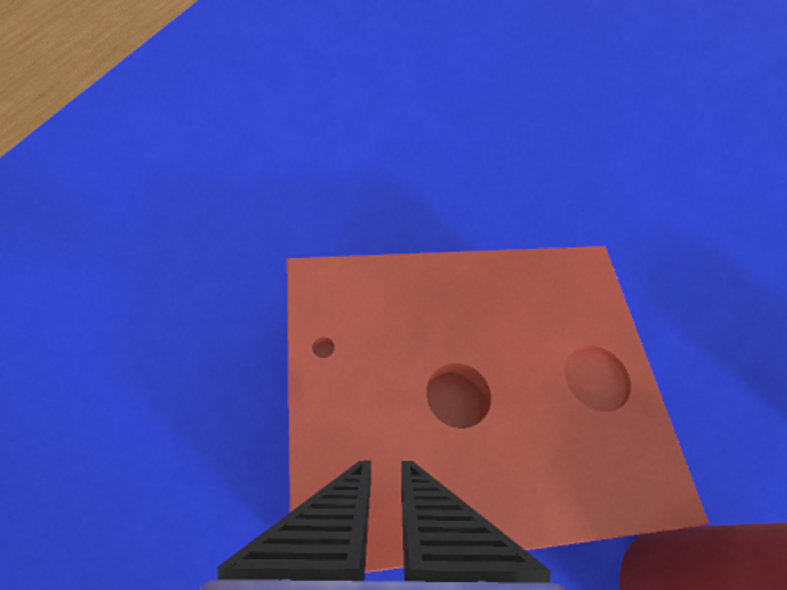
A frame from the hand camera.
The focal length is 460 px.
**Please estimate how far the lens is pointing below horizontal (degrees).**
62 degrees

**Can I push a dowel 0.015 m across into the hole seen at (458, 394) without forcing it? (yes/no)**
yes

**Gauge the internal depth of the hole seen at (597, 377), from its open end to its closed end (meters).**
0.004 m

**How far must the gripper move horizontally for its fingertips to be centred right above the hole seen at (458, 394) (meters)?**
0.046 m

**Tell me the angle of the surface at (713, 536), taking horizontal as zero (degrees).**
88 degrees

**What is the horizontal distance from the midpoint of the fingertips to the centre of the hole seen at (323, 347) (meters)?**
0.056 m

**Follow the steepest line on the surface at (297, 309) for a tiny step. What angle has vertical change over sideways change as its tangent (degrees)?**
0 degrees

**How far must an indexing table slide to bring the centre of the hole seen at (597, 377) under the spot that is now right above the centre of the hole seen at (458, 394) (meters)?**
0.062 m

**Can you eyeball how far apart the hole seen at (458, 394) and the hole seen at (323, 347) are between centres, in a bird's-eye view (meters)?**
0.058 m

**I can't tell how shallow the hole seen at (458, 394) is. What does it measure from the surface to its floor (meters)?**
0.016 m

